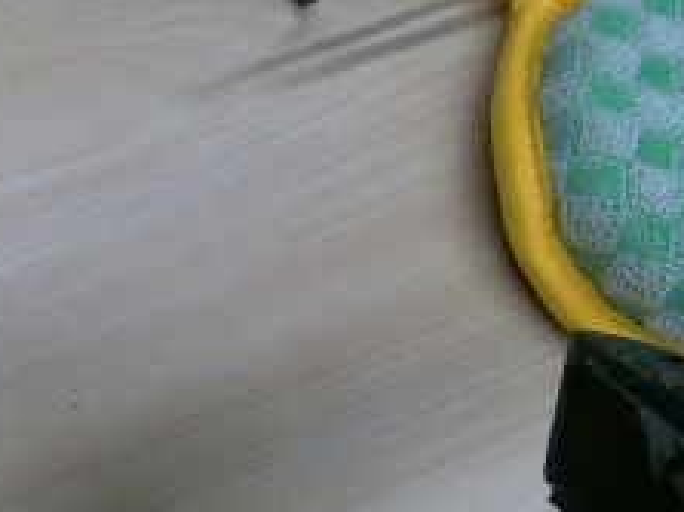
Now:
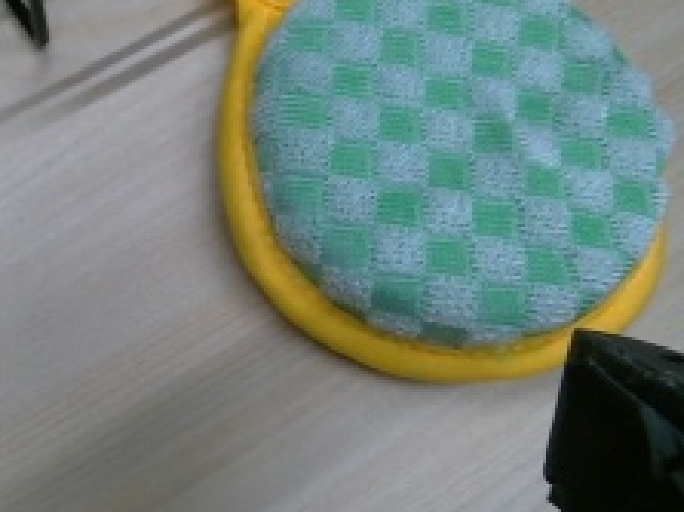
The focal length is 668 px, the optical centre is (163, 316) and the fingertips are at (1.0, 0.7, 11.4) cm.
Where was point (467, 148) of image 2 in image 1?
out of view
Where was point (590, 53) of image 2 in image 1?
out of view
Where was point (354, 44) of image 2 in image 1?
[661, 36]
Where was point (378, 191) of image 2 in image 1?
out of view
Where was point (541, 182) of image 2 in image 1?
out of view
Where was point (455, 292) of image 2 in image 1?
out of view
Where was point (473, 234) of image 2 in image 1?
out of view
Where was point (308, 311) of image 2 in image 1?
[577, 304]
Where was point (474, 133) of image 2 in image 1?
out of view
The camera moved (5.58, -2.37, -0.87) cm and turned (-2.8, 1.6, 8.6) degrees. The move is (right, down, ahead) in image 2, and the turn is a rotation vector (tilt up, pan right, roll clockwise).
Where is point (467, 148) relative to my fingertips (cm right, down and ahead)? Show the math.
Same point in image 1: out of view, so can't triangulate
Estimated depth ≈ 16.3 cm
Right of the camera = (x - centre x) × depth / focal length = (467 - 163) × 16.3 / 668 = 7.4 cm
Down from the camera = (y - centre y) × depth / focal length = (148 - 316) × 16.3 / 668 = -4.1 cm
From the fingertips = (right, down, depth) - fingertips = (7.4, -4.1, 16.3) - (1.0, 0.7, 11.4) = (6.4, -4.8, 4.9) cm
Would closing now pinch that exact spot? no
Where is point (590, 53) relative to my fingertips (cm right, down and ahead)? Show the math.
Same point in image 1: out of view, so can't triangulate
Estimated depth ≈ 17.0 cm
Right of the camera ≈ 11.0 cm
Down from the camera ≈ -6.8 cm
From the fingertips = (right, down, depth) - fingertips = (11.0, -6.8, 17.0) - (1.0, 0.7, 11.4) = (10.0, -7.5, 5.6) cm
Would closing now pinch that exact spot? no
